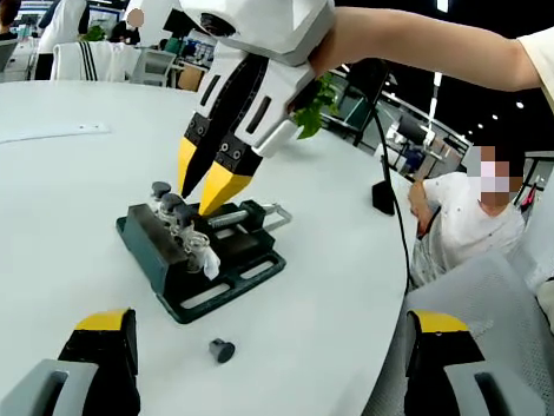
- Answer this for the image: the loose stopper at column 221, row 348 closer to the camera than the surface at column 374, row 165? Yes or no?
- yes
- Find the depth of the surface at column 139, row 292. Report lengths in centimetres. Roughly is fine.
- Somewhere near 18 cm.
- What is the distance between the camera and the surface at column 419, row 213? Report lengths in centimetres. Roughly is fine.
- That's 85 cm.
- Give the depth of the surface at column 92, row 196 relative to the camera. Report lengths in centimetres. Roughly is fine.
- It's about 24 cm away.
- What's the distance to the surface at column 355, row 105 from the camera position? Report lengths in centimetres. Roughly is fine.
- The surface at column 355, row 105 sits about 183 cm away.
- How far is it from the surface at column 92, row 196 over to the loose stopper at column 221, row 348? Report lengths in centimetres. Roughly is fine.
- approx 23 cm
